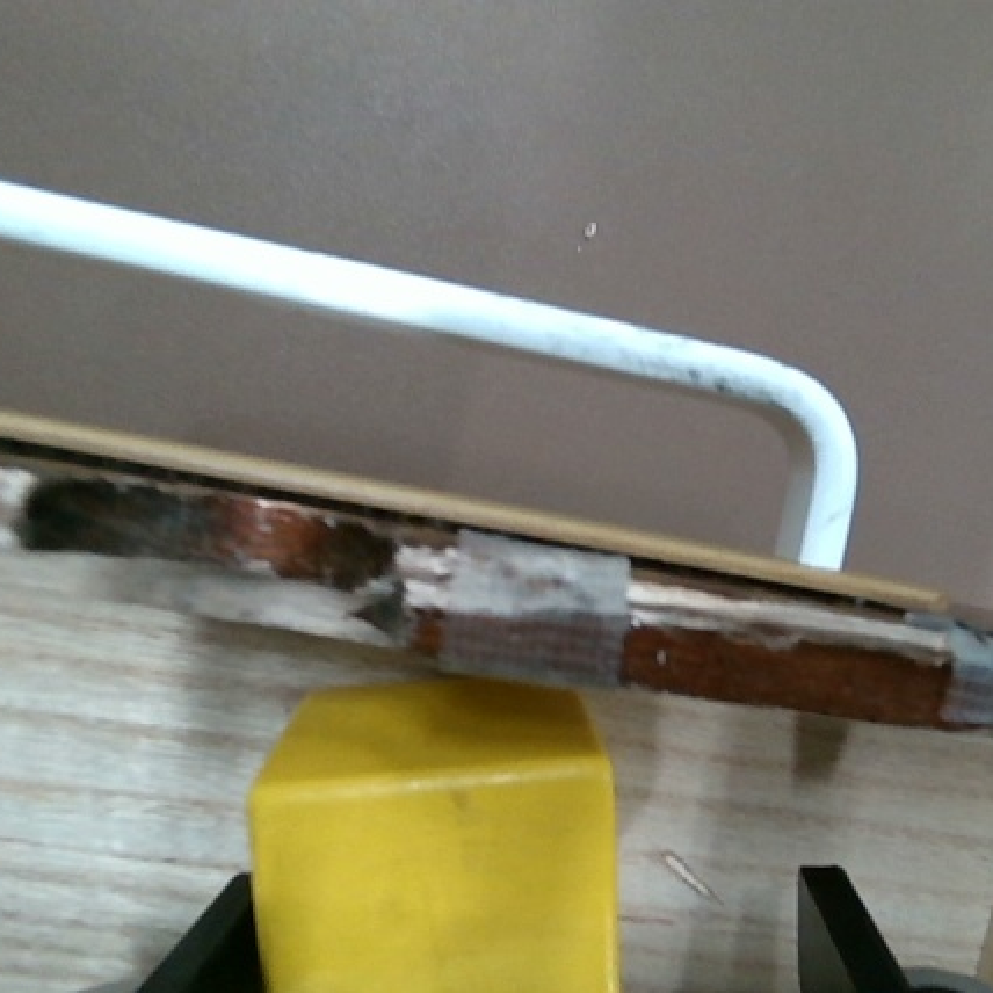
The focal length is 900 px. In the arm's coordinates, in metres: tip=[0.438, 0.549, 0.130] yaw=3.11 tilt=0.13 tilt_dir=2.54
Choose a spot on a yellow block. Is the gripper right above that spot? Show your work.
Yellow block: pixel (435, 822)
Where the gripper would land: (542, 887)
Gap right in the image ≈ -0.016 m
Gap up in the image ≈ 0.034 m
Image right, in the arm's axes = (cos(yaw), sin(yaw)) = (cos(3.11), sin(3.11)) = (-1.000, 0.032)
Image up, in the arm's axes = (-sin(yaw), cos(yaw)) = (-0.032, -1.000)
Move = gap right * image right + gap up * image up = -0.016 * (-1.000, 0.032) + 0.034 * (-0.032, -1.000) = (0.015, -0.035) m
New position = tip + move = (0.438, 0.549) + (0.015, -0.035) = (0.453, 0.514) m
Distance to move = sqrt(0.015^2 + (-0.035)^2) = 0.038 m
Lined up (within 0.02 m)? 0.038 >= 0.02, so no
